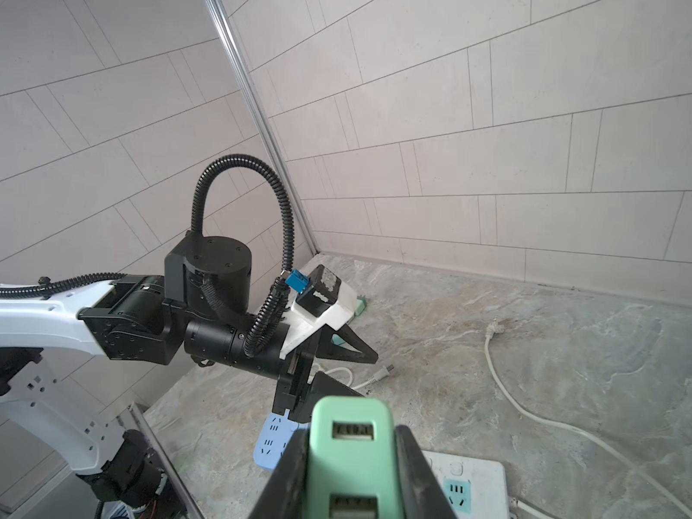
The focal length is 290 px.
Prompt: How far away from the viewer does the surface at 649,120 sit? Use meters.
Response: 0.44 m

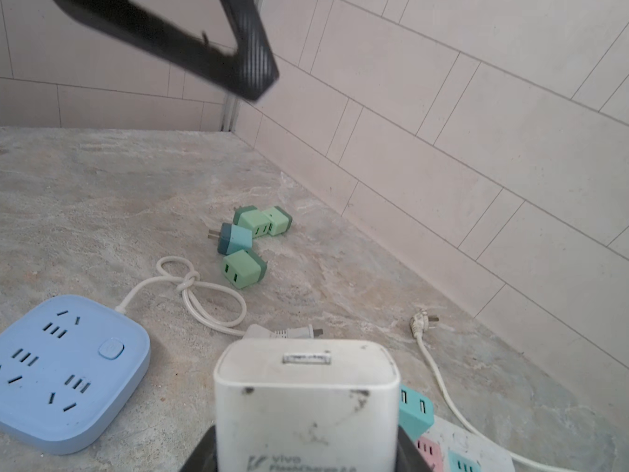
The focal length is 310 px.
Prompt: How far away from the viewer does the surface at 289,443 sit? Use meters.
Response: 0.07 m

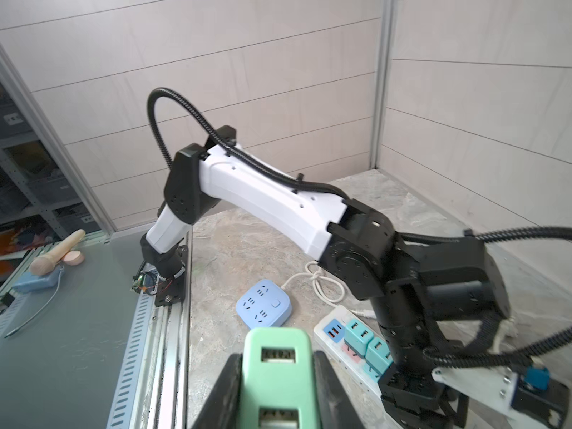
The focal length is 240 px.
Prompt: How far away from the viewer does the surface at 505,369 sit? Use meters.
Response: 0.24 m

